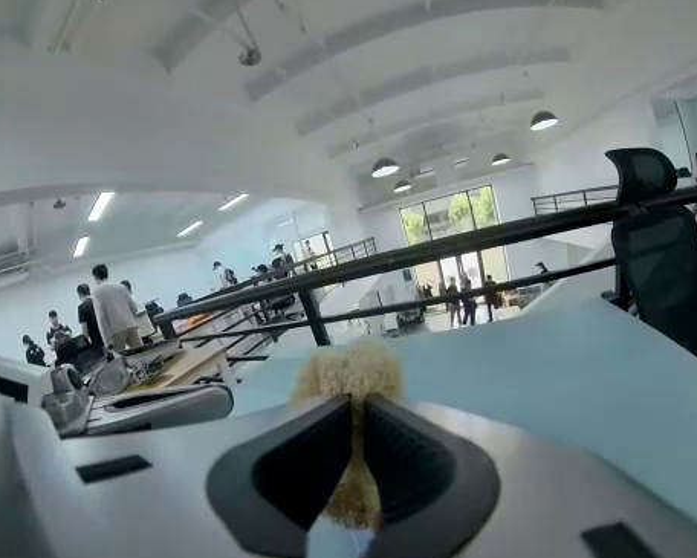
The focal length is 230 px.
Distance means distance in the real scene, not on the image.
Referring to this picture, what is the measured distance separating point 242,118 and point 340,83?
1714 millimetres

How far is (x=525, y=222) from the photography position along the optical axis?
0.703 meters

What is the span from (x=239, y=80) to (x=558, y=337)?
13.519 feet

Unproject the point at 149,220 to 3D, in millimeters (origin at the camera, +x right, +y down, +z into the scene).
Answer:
(-5016, -1439, 4612)

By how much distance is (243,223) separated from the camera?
5747 mm

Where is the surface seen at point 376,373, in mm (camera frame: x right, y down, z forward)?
(14, 47, 107)

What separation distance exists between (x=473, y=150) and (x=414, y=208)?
7.756ft

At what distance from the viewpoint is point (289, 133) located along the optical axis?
13.585 ft

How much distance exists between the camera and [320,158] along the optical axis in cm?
530.7

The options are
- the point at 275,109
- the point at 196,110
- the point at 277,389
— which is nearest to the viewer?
the point at 277,389

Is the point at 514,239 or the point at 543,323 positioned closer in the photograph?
the point at 543,323

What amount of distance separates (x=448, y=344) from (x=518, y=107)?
6287 millimetres

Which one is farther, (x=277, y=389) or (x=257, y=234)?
(x=257, y=234)

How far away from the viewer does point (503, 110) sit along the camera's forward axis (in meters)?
3.883

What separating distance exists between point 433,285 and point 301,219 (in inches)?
180.90

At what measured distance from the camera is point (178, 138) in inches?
80.61

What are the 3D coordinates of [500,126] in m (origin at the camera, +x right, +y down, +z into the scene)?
(3.813, -3.877, 4.428)

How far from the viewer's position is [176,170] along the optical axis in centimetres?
204.2

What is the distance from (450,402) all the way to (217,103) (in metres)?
4.062

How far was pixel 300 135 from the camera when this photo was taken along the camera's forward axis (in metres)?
4.258

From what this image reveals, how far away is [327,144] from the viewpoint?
5.018 m

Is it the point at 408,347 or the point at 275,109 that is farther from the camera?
the point at 275,109

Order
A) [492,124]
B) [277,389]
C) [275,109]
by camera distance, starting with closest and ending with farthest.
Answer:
1. [277,389]
2. [275,109]
3. [492,124]
